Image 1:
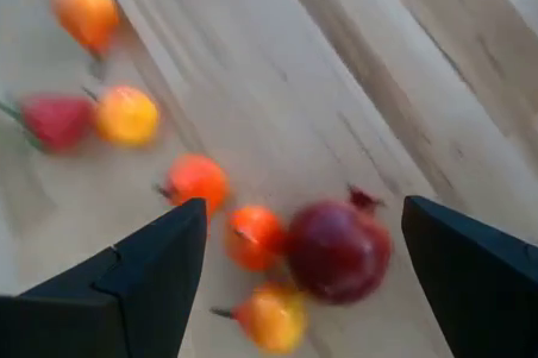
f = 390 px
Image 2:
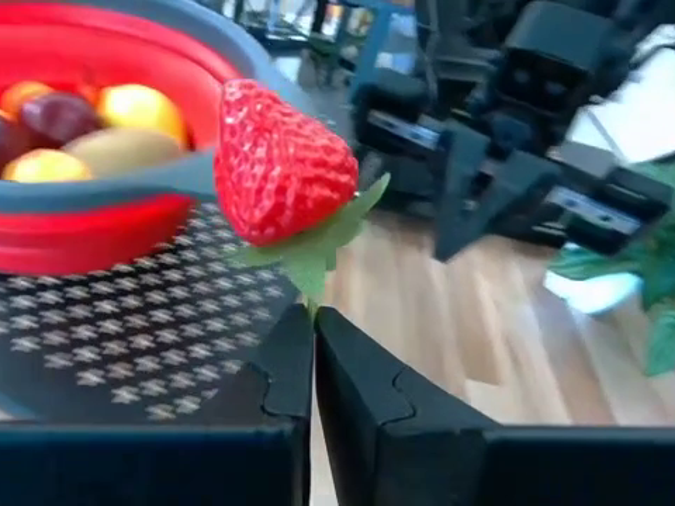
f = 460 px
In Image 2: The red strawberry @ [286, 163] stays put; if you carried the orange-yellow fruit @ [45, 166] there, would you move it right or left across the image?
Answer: right
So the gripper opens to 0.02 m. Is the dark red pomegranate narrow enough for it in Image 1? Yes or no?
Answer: no
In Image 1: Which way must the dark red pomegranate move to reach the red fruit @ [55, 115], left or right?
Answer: left
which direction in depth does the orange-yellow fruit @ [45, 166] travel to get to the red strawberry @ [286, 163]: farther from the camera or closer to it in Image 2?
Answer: closer
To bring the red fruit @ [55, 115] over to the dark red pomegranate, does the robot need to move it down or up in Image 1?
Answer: down
